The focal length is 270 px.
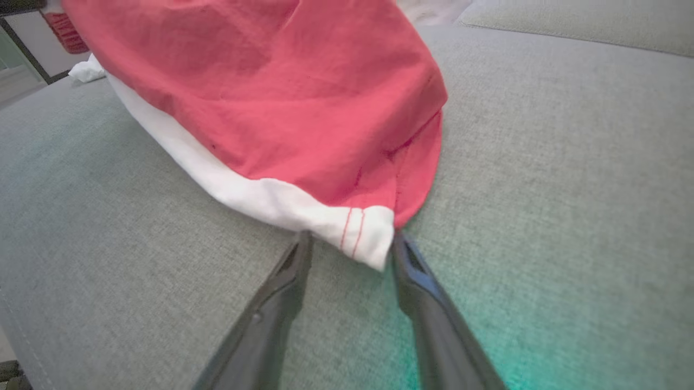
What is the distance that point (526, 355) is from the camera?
82 mm

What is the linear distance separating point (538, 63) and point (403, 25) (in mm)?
133

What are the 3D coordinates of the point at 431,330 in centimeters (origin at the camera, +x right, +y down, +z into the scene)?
(2.1, 2.9, 6.7)

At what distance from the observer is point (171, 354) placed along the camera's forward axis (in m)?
0.101

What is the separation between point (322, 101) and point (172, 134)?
86 millimetres

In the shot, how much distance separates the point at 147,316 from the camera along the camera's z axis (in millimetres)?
111

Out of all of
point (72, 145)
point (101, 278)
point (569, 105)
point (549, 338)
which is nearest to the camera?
point (549, 338)

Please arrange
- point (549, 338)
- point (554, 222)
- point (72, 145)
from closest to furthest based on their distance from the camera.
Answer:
point (549, 338)
point (554, 222)
point (72, 145)

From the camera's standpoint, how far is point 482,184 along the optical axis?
0.400 feet

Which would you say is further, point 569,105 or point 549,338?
point 569,105

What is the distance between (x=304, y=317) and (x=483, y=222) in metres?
0.081

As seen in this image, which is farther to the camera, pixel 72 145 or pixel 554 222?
pixel 72 145

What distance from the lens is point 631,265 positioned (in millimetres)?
92

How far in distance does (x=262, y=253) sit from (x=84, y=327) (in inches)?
3.38

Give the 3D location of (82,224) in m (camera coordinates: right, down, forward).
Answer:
(-0.156, 0.005, 0.152)

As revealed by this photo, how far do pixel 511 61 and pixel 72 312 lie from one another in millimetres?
310

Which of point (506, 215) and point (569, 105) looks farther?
point (569, 105)

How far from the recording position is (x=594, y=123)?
14.0cm

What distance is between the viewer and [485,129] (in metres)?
0.145

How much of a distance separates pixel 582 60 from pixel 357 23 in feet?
0.604

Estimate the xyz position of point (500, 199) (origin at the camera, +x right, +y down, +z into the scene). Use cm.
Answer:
(6.7, -0.7, 11.6)

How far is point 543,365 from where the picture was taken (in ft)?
0.262

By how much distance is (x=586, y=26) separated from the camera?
0.374m
